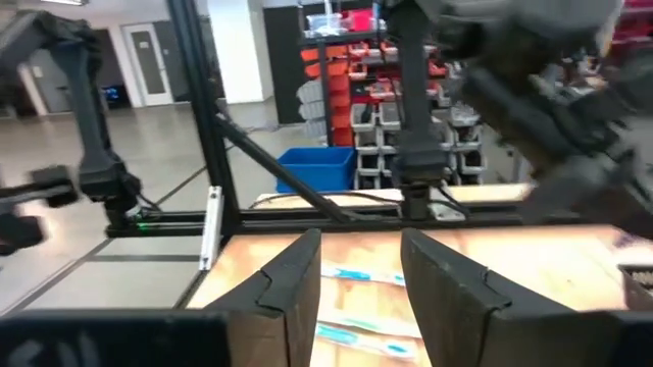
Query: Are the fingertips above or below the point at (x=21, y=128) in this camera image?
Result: below
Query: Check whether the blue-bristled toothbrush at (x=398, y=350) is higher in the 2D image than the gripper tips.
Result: no
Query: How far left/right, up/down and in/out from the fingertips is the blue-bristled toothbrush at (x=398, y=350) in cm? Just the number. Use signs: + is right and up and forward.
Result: [+7.0, -25.7, +19.2]
